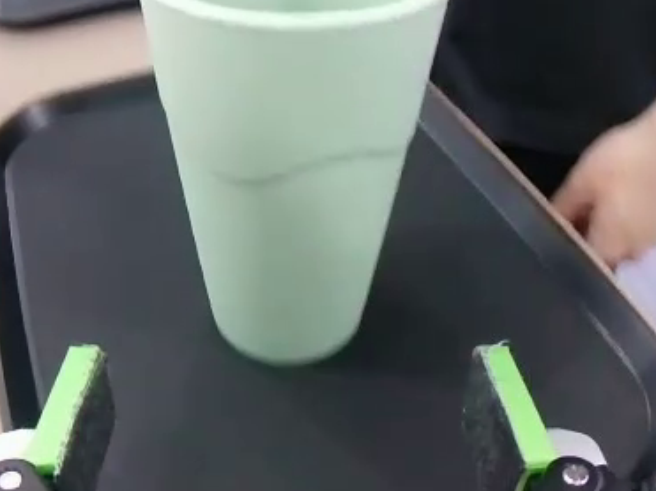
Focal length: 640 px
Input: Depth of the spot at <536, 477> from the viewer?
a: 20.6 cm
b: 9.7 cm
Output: b
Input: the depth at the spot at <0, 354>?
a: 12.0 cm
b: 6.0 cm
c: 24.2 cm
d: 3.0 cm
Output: c
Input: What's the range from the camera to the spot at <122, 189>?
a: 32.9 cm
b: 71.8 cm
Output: a
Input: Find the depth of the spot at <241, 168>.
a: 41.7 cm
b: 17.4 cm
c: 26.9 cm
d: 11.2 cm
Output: b
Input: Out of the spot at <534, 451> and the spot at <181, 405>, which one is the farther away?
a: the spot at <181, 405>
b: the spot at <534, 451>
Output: a
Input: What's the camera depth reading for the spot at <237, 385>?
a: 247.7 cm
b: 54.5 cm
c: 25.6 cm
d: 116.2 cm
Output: c
